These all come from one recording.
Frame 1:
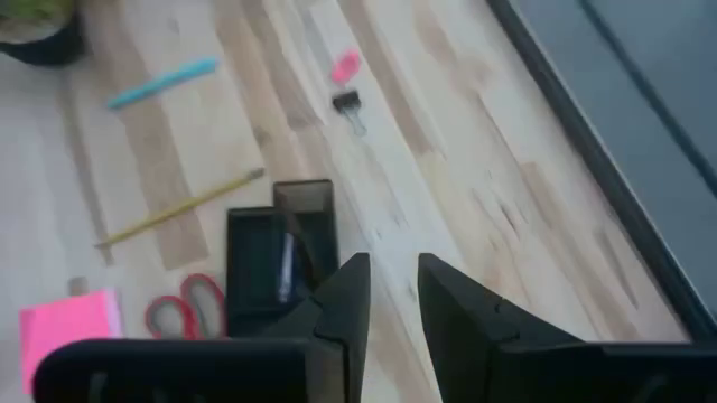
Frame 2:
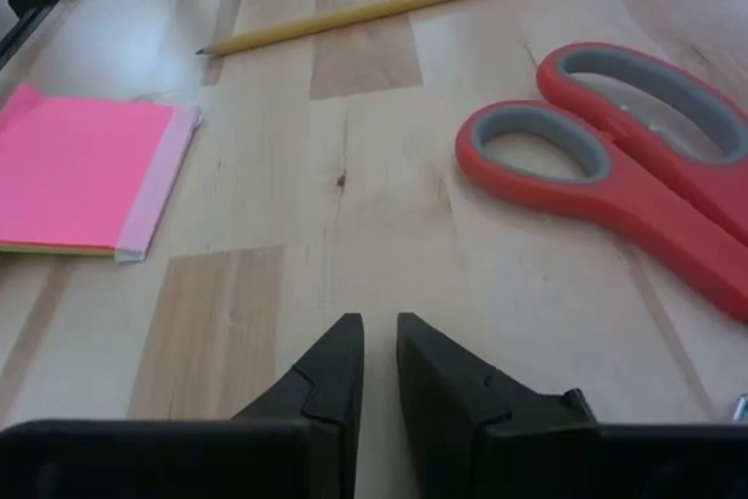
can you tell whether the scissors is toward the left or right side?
Right.
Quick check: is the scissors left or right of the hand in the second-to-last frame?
Left.
